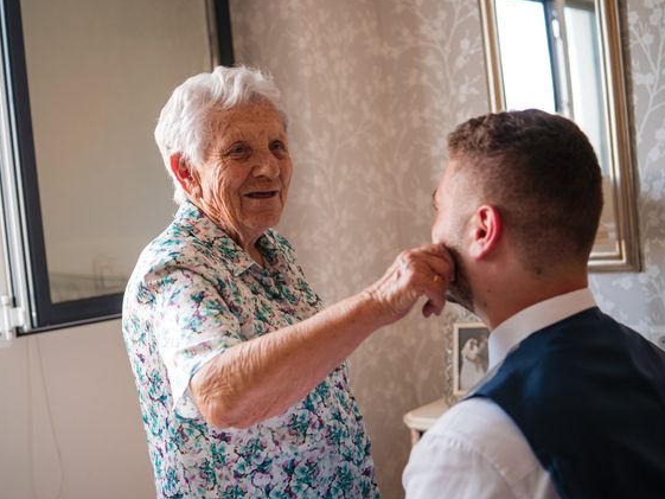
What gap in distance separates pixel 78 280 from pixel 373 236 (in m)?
1.12

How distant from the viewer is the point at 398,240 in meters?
3.06

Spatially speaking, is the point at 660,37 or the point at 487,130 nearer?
the point at 487,130

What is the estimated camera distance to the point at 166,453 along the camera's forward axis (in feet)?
4.64

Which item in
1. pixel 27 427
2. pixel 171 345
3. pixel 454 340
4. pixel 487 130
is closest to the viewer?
pixel 487 130

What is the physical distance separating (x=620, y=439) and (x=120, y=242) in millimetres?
1868

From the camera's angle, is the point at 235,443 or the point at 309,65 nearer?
the point at 235,443

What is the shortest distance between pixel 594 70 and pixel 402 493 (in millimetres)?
1653

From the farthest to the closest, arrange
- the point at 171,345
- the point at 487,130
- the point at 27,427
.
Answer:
the point at 27,427 → the point at 171,345 → the point at 487,130

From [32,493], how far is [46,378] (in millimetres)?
312

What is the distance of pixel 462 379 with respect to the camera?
2657 millimetres

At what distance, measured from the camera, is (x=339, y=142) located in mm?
2903

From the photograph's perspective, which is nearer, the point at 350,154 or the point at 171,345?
the point at 171,345

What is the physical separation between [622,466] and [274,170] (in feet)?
3.07

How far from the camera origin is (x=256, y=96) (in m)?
1.62

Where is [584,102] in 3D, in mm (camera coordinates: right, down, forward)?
(779, -454, 2482)

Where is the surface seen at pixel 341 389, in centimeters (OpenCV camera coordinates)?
(2, 27, 156)

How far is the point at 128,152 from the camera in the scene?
8.23 feet

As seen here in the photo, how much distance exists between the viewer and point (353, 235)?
2.93 m

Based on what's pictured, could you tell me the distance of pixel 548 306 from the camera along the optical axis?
3.42 ft

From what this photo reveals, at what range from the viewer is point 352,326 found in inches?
45.1

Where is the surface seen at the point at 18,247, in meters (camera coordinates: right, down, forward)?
(-0.86, -0.01, 2.17)

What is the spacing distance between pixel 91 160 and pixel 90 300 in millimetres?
419
